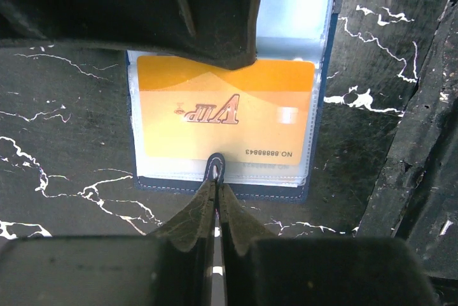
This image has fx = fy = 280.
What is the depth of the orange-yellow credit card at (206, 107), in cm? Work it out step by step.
True size ≈ 9.0 cm
Opposite edges: (141, 104), (308, 113)
Size in the image = √((308 − 141)² + (113 − 104)²) = 167 px
Depth = focal length × true size / size in the image = 280 × 9.0 / 167 = 15.1 cm
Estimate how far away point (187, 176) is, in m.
0.164
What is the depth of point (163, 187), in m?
0.170
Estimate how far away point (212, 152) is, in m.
0.155
